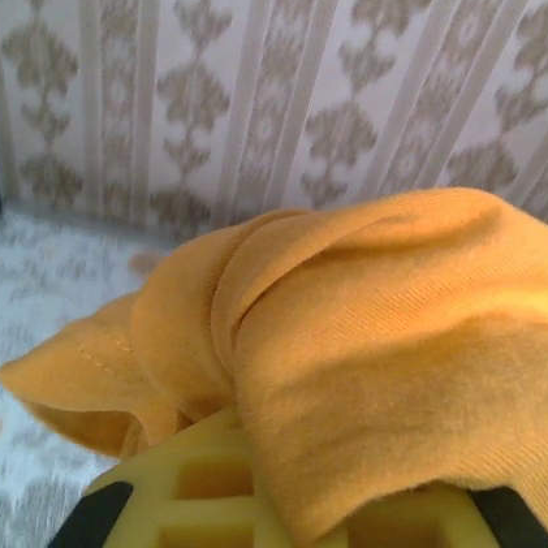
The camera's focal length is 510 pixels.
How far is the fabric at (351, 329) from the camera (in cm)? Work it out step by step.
Actual span ≈ 4.4 cm
Opposite edges: (349, 514), (353, 207)
Apparent span = √((353 − 349)² + (514 − 207)²) = 307 px
Distance from the camera = focal length × actual span ÷ apparent span = 510 × 4.4 ÷ 307 = 7.3 cm
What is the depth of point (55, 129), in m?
0.51
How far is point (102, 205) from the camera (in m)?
0.56
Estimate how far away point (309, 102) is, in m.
0.46
